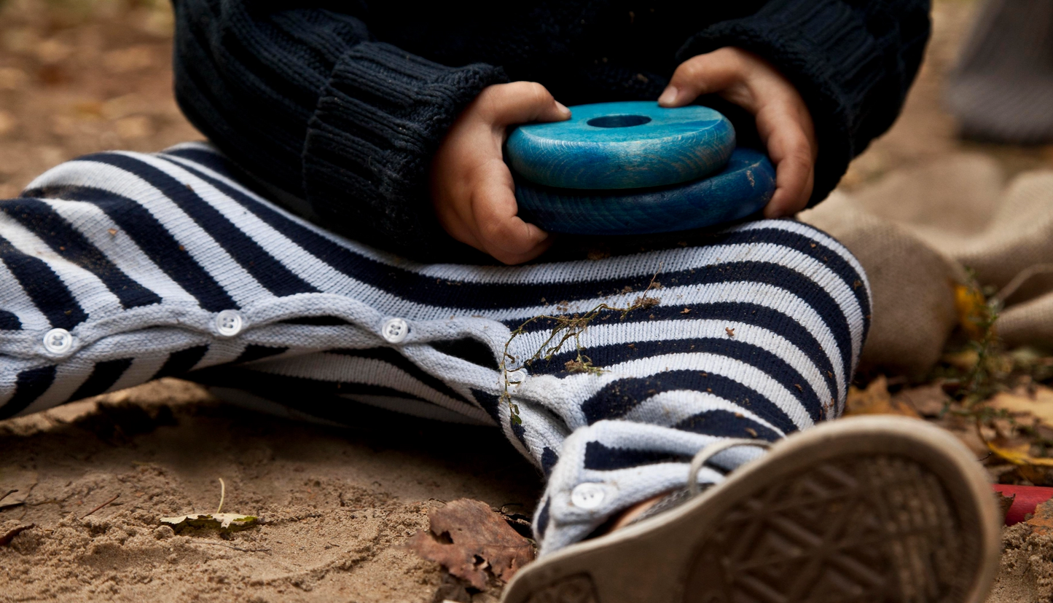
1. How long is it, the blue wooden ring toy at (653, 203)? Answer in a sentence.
I'd put the blue wooden ring toy at (653, 203) at 87mm.
